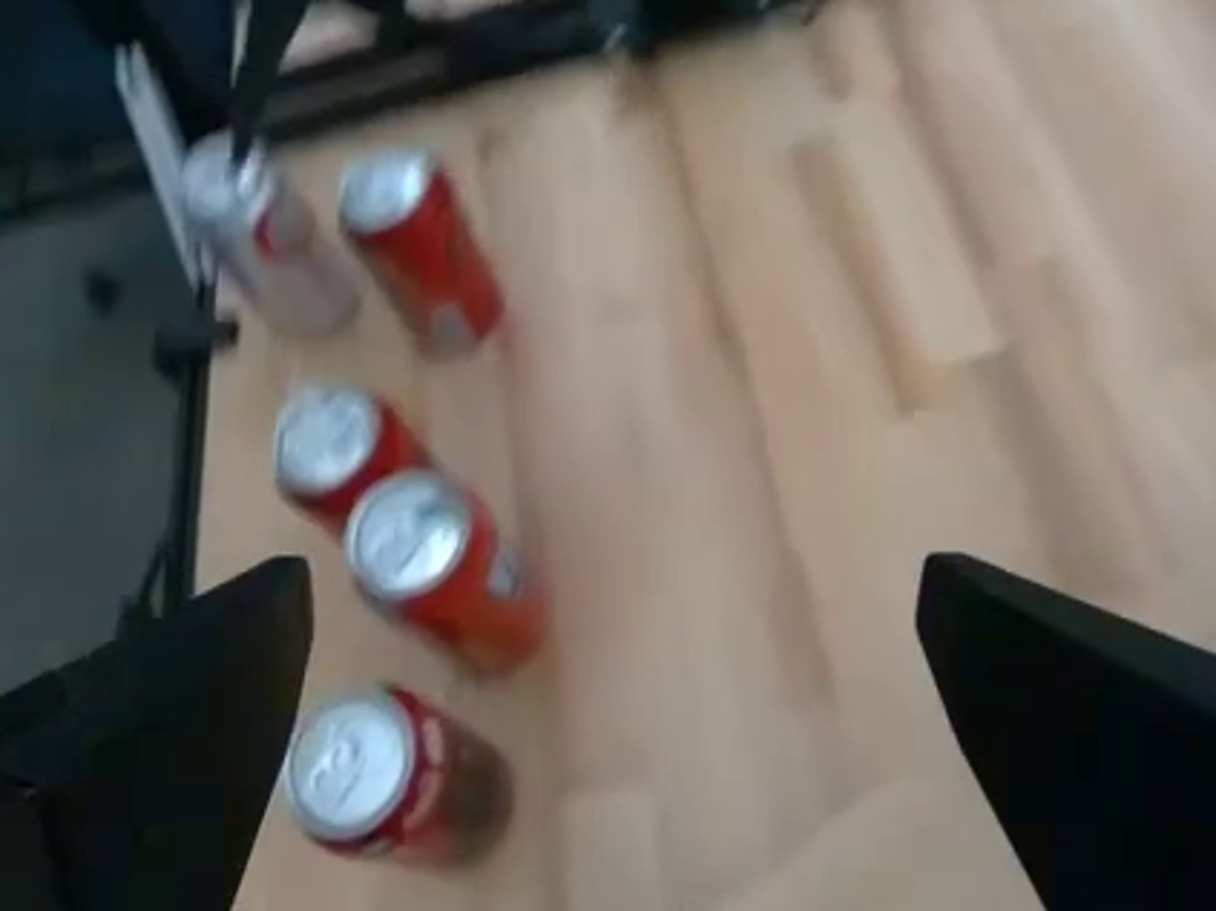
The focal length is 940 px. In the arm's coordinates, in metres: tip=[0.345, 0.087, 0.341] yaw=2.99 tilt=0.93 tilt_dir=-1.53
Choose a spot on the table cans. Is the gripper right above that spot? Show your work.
Table cans: pixel (432, 567)
Spot straight below the gripper: (770, 879)
Offset right in the image ≈ -0.114 m
Offset up in the image ≈ 0.106 m
Image right, in the arm's axes = (cos(yaw), sin(yaw)) = (cos(2.99), sin(2.99)) = (-0.989, 0.151)
Image up, in the arm's axes = (-sin(yaw), cos(yaw)) = (-0.151, -0.989)
Move = offset right × image right + offset up × image up = -0.114 × (-0.989, 0.151) + 0.106 × (-0.151, -0.989) = (0.097, -0.122) m
Goal = tip + move = (0.345, 0.087) + (0.097, -0.122) = (0.442, -0.035) m
Length of the move = √(0.097² + (-0.122)²) = 0.156 m
Lined up (within 0.02 m)? 0.156 ≥ 0.02, so no
